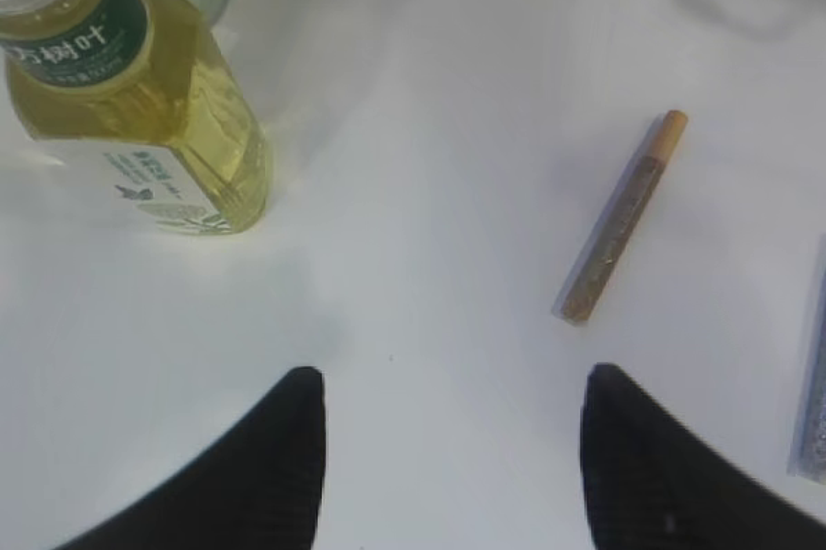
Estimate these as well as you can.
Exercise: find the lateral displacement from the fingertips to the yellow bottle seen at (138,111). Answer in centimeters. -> 10.2 centimeters left.
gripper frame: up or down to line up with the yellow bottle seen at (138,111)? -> Up.
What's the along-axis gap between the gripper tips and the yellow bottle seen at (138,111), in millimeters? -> Approximately 120 millimeters.
